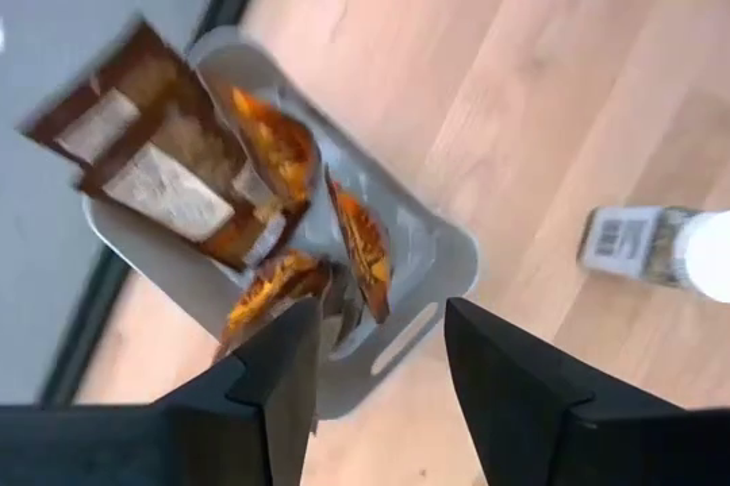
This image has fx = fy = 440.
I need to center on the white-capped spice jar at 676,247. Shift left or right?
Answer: Right
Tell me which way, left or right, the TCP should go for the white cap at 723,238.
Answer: Right
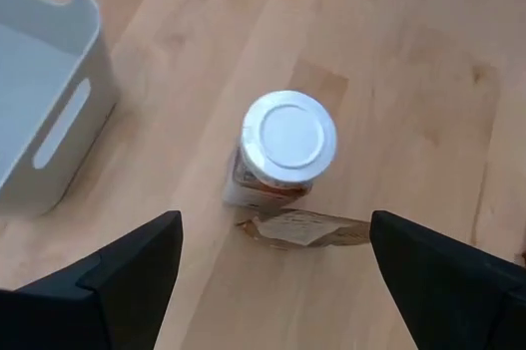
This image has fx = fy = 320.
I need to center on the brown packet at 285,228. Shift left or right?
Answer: Right
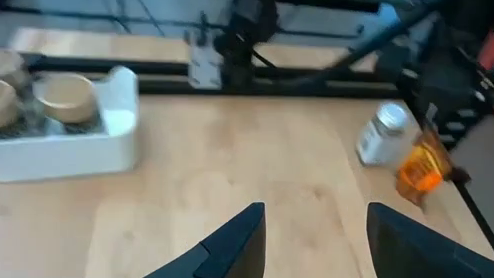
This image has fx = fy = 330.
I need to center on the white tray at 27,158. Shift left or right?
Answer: Left
